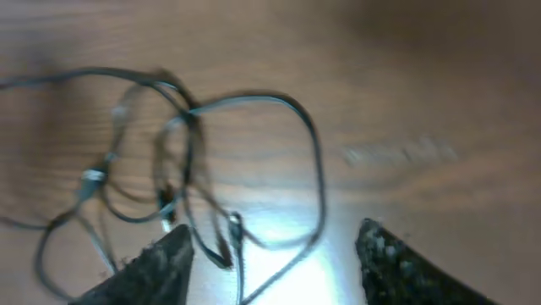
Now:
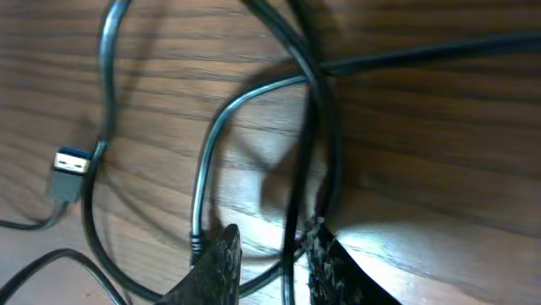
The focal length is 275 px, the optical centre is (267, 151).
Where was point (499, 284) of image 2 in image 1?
[257, 181]
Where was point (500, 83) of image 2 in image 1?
[236, 115]
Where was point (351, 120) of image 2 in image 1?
[201, 133]
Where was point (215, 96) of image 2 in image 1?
[155, 132]
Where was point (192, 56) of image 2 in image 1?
[145, 119]
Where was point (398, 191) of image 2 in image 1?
[220, 155]
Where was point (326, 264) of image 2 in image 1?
on the gripper
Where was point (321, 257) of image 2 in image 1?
on the gripper
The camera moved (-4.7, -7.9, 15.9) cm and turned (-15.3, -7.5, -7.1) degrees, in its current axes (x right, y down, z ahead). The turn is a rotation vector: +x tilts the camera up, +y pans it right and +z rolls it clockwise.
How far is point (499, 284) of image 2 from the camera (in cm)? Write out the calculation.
Same point in image 1: (257, 181)
Lens distortion: small
With the camera's turn undone = (257, 181) rotated by (15.3, 7.5, 7.1) degrees = (294, 108)
Shift in x = 294 − 499 = -205 px
Pixels from centre = 294 − 267 = 27 px
Depth = (focal length × move right − pixels from centre × move ahead) / shift = (275 × (-4.7) − 27 × 15.9) / (-205) = (-1292.5 − 429.3) / (-205) = -1721.8 / (-205) = 8.4 cm
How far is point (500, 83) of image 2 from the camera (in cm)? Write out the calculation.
Same point in image 1: (236, 115)
Lens distortion: small
With the camera's turn undone = (236, 115) rotated by (15.3, 7.5, 7.1) degrees = (281, 35)
Shift in x = 281 − 500 = -219 px
Pixels from centre = 281 − 267 = 14 px
Depth = (focal length × move right − pixels from centre × move ahead) / shift = (275 × (-4.7) − 14 × 15.9) / (-219) = (-1292.5 − 222.6) / (-219) = -1515.1 / (-219) = 6.9 cm
